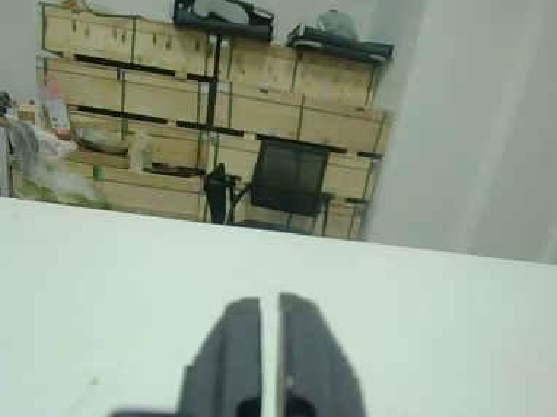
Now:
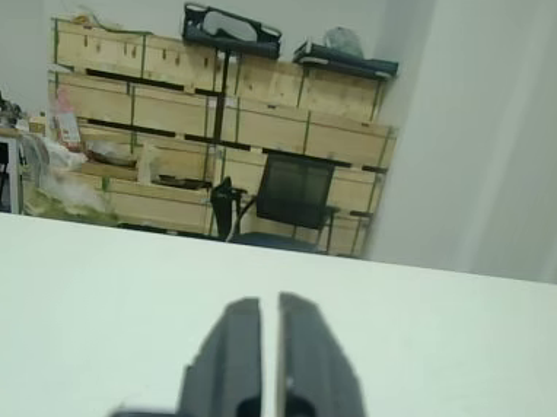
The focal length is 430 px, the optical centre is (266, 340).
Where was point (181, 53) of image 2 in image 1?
[172, 37]
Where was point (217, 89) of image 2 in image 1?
[210, 74]
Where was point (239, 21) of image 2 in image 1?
[231, 3]
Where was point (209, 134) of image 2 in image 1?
[201, 121]
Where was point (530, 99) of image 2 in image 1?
[526, 82]
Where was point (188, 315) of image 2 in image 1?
[175, 295]
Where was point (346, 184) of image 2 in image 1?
[341, 170]
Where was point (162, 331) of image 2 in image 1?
[147, 311]
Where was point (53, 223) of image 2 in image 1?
[44, 206]
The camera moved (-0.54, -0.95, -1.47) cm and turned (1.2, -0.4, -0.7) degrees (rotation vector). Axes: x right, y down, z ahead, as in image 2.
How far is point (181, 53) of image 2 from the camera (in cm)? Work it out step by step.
Match in image 1: (172, 37)
Lens distortion: small
Corrected for the turn = (172, 37) rotated by (-1.2, 0.4, 0.7) degrees = (180, 50)
Parallax in y = 50 − 53 = -3 px, too small to triangulate
Depth by eye ≈ 242.9 cm
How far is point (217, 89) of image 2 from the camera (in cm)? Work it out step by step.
Match in image 1: (210, 74)
Lens distortion: small
Corrected for the turn = (210, 74) rotated by (-1.2, 0.4, 0.7) degrees = (217, 86)
Parallax in y = 86 − 89 = -3 px, too small to triangulate
Depth by eye ≈ 249.9 cm
